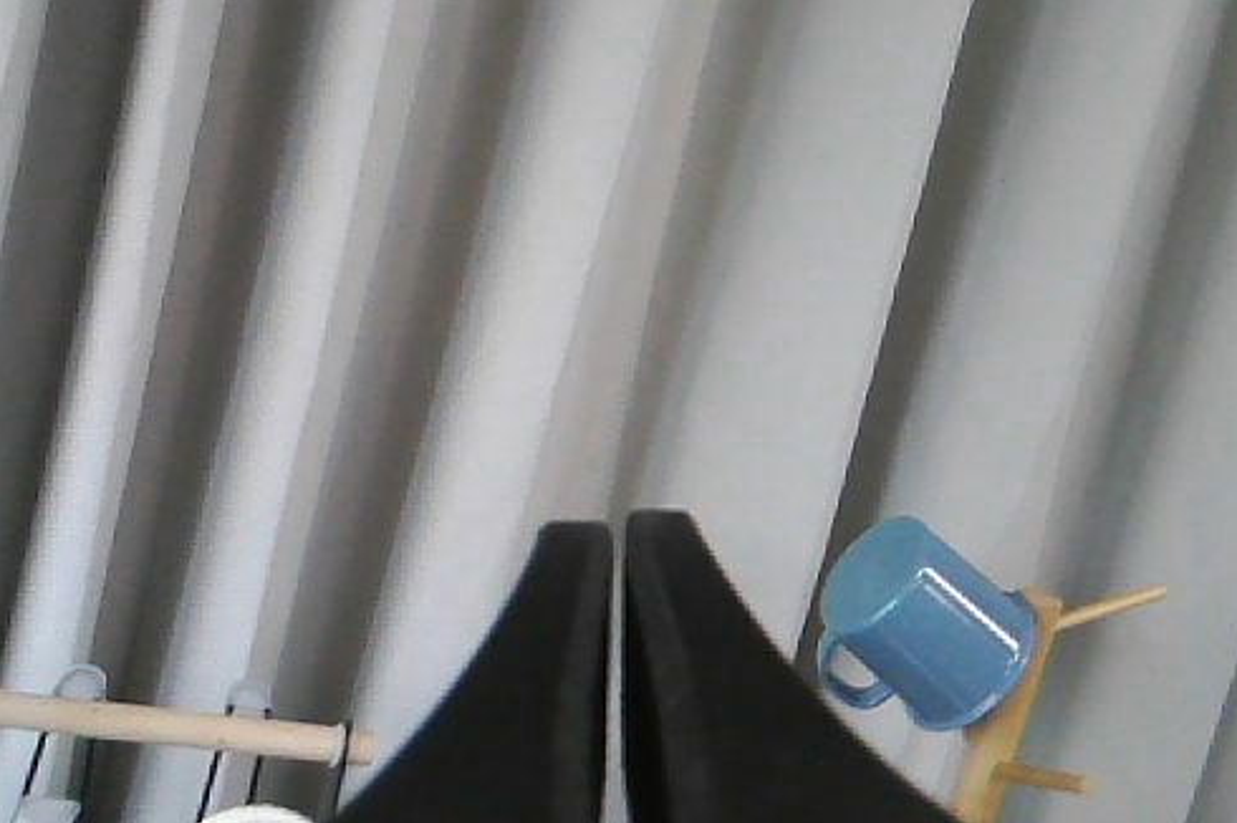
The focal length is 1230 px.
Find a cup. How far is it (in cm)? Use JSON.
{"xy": [940, 637], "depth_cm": 54.8}
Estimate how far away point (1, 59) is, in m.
0.541
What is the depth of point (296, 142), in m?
0.606
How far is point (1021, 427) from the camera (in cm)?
74.0
